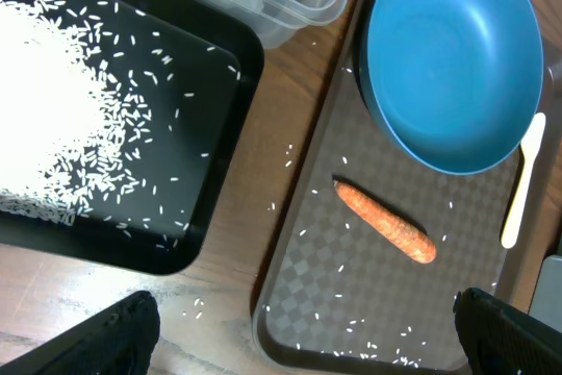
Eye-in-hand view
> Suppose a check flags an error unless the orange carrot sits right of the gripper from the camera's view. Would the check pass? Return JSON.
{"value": "yes"}
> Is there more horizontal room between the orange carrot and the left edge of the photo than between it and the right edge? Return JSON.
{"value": "yes"}
